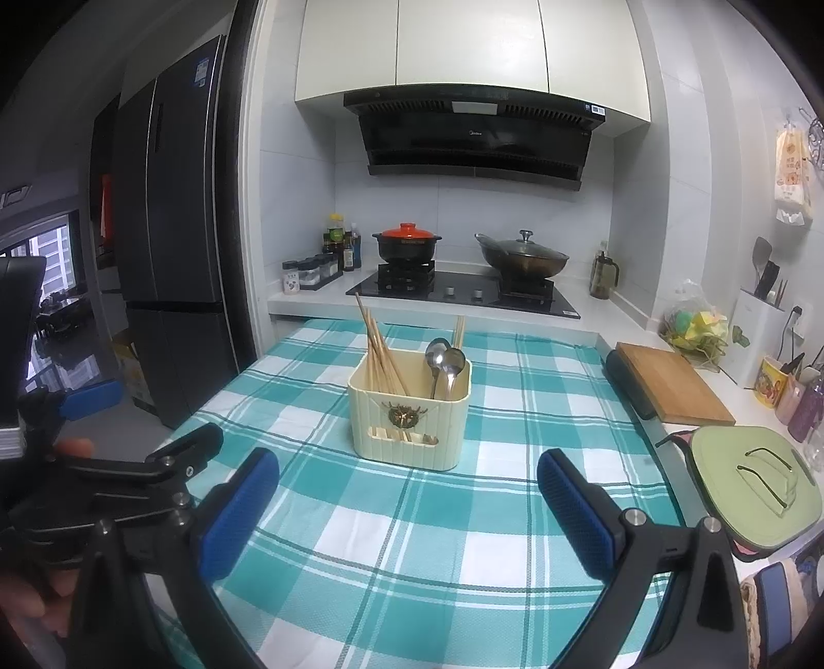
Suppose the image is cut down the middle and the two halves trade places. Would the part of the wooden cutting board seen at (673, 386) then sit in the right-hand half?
No.

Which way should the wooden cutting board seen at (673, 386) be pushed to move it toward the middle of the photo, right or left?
Left.

